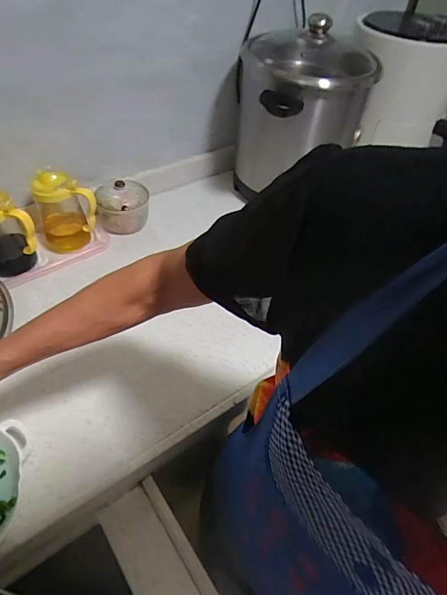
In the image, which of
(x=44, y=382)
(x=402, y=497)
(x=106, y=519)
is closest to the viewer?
(x=402, y=497)

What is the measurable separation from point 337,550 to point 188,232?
0.72 m

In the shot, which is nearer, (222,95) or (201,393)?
(201,393)

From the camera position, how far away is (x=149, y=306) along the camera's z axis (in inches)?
16.92

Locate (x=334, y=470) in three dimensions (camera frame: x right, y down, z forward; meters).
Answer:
(0.069, 0.108, 0.241)

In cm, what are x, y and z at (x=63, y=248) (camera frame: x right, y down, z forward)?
(-32.4, -9.9, 78.8)

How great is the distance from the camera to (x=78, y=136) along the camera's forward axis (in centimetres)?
77.2

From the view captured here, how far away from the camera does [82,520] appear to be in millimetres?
512

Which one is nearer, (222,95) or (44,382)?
(44,382)

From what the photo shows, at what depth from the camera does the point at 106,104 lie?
30.35 inches

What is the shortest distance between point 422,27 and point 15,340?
0.99 m

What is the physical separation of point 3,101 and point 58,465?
23.16 inches

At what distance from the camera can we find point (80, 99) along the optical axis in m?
0.72

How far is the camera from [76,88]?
0.71 meters

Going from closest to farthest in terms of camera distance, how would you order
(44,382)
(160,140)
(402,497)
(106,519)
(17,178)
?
(402,497)
(106,519)
(44,382)
(17,178)
(160,140)

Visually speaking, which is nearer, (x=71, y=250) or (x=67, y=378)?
(x=67, y=378)

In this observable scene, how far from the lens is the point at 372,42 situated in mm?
855

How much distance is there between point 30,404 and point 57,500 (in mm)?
145

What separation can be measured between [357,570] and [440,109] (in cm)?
98.6

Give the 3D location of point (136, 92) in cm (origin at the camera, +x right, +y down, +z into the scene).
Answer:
(-17.7, -41.5, 78.8)

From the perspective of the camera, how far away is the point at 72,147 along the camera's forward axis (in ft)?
2.56

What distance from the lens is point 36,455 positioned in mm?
529

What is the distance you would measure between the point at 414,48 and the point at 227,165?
1.553 ft
